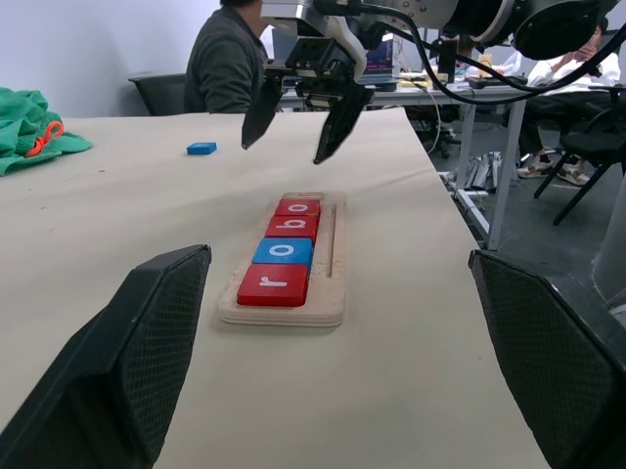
depth reading for the surface at (339, 273) (m): 0.20
nearer of the surface at (280, 322) and the surface at (313, 80): surface at (280, 322)
3D dist the surface at (339, 273) to the surface at (339, 127) (m): 0.16
the surface at (182, 324) z-depth (m): 0.08
